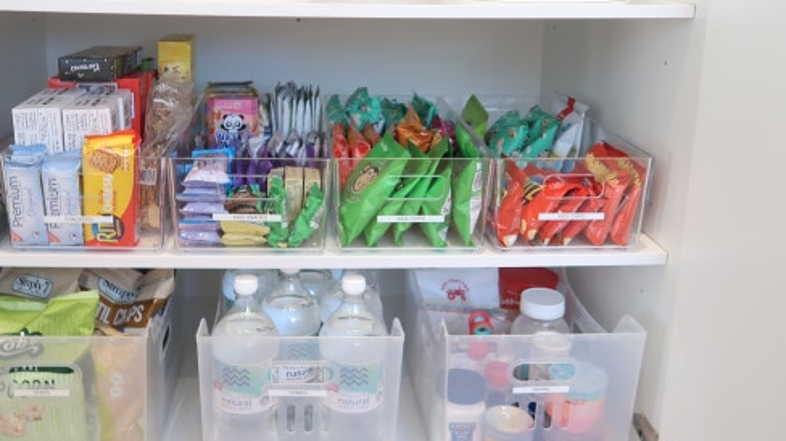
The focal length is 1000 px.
Input: The green snack packet at column 467, row 185 from the water bottle at column 353, row 375, distance?
Output: 1 foot
Input: Range to the clear acrylic storage bin at column 411, row 195?
(A) 1 foot
(B) 4 feet
(C) 3 feet
(D) 2 feet
Output: (B) 4 feet
Input: Quick check: the clear acrylic storage bin at column 411, row 195 wider than 1 foot?
(A) Yes
(B) No
Output: (B) No
Input: From this vantage point, how far off is the green snack packet at column 467, row 185?
(A) 4 feet
(B) 2 feet
Output: (A) 4 feet
